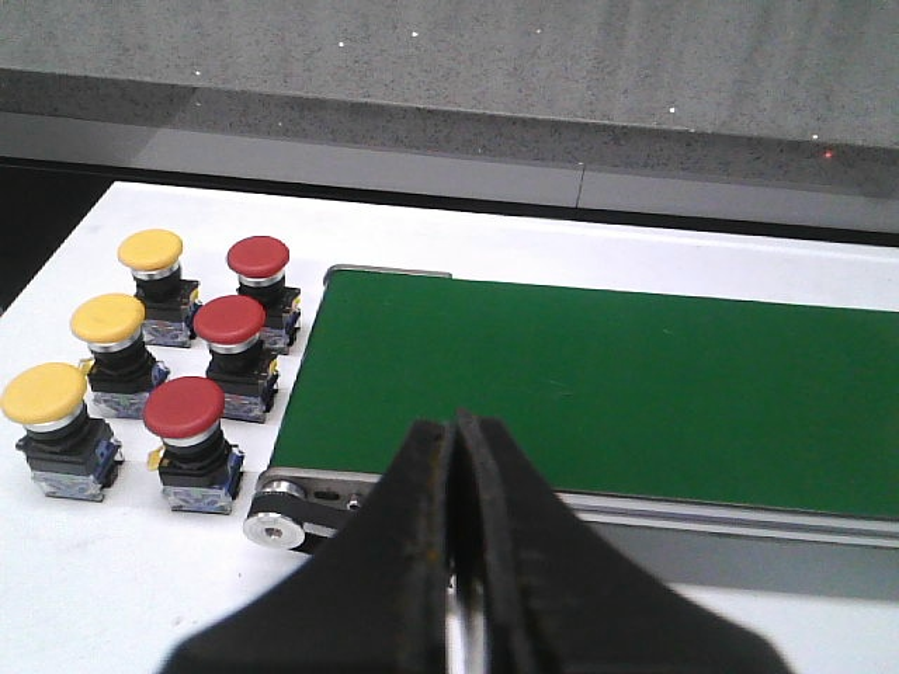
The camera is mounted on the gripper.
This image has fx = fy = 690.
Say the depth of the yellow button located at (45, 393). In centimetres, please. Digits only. 33.9
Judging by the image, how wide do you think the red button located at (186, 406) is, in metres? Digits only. 0.037
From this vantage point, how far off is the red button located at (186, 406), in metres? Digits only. 0.339
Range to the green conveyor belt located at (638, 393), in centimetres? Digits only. 36.5
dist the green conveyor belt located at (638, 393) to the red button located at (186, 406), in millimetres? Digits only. 230
